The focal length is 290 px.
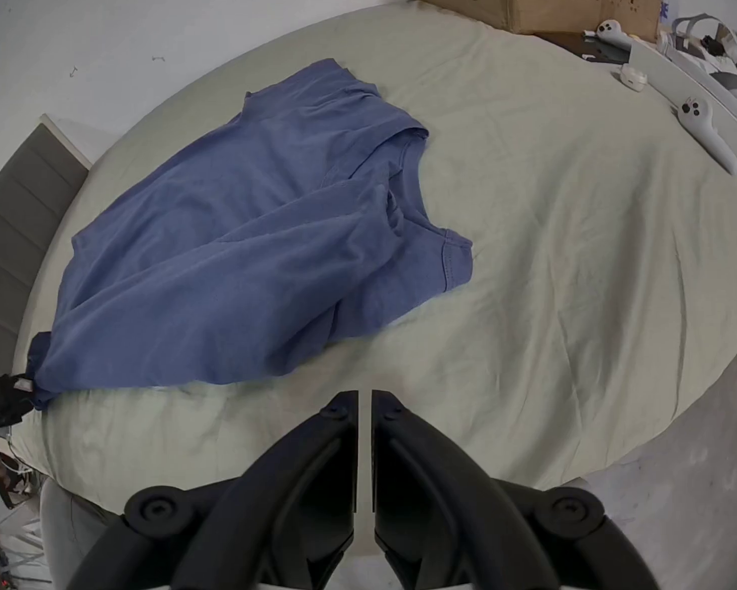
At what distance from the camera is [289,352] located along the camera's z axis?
0.574ft

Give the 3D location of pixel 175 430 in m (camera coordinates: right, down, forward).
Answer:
(-0.151, 0.109, 0.176)

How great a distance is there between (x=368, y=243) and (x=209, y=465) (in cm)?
19.2

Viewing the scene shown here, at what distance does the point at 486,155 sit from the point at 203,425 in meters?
0.314

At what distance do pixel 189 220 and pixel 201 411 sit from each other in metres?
0.202

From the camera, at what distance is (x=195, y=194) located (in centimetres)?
27.6

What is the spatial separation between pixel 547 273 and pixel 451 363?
87 mm

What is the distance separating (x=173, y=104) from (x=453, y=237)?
96.6cm

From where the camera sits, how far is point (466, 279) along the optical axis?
6.94 inches

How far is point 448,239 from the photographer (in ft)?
0.620

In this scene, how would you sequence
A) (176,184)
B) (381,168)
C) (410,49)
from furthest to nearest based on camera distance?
(410,49), (176,184), (381,168)

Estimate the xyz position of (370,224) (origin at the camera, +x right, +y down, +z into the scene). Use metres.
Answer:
(0.001, -0.046, 0.182)

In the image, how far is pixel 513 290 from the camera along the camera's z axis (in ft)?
0.542

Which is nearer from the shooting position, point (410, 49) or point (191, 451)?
point (191, 451)

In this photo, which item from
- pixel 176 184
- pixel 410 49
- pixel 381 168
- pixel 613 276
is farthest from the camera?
pixel 410 49

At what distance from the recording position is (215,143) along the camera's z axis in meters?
0.324

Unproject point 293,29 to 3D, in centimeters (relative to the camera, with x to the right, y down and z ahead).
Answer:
(-25.0, -89.1, 66.0)

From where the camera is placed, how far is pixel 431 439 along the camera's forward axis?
0.075 metres

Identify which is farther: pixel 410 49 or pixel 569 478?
pixel 410 49

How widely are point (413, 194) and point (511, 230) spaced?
8.0 centimetres

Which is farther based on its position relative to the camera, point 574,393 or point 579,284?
point 579,284

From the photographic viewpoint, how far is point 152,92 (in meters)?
0.673

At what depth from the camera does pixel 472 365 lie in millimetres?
154
